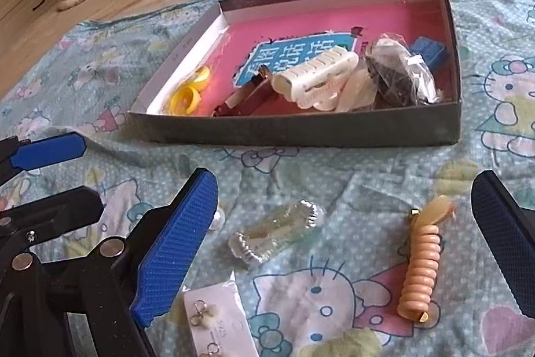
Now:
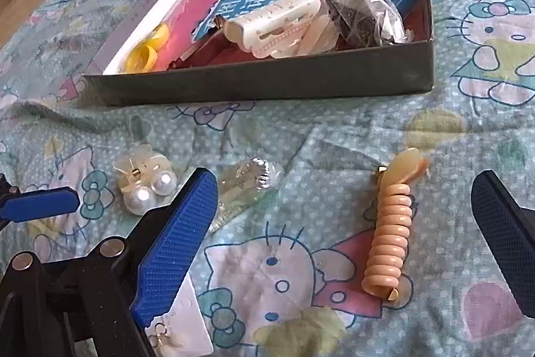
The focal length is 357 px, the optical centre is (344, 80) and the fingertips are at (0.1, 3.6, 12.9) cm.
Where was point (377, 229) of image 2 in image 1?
[410, 263]
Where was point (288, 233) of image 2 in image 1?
[331, 265]
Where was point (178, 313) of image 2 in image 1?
[229, 334]
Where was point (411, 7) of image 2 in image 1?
[440, 65]
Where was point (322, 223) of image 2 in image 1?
[362, 258]
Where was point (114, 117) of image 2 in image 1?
[161, 154]
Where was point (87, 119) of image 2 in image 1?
[132, 153]
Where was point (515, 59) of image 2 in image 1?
[531, 114]
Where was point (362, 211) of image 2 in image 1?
[396, 248]
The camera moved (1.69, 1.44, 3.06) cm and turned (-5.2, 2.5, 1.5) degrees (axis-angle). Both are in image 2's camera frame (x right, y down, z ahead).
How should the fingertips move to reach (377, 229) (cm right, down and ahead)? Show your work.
In image 1: (410, 263)
Lens distortion: too large to triangulate
Depth by eye ≈ 16.6 cm
Right of the camera ≈ 1.7 cm
Down from the camera ≈ 7.5 cm
From the fingertips = (right, down, depth) - fingertips = (1.7, 7.5, 16.6) - (0.1, 3.6, 12.9) = (1.6, 3.9, 3.7) cm
Between the fingers? no
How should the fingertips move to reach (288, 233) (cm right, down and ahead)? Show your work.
In image 1: (331, 265)
Lens distortion: too large to triangulate
Depth by eye ≈ 18.5 cm
Right of the camera ≈ -3.1 cm
Down from the camera ≈ 8.6 cm
From the fingertips = (right, down, depth) - fingertips = (-3.1, 8.6, 18.5) - (0.1, 3.6, 12.9) = (-3.2, 5.0, 5.6) cm
Between the fingers? no
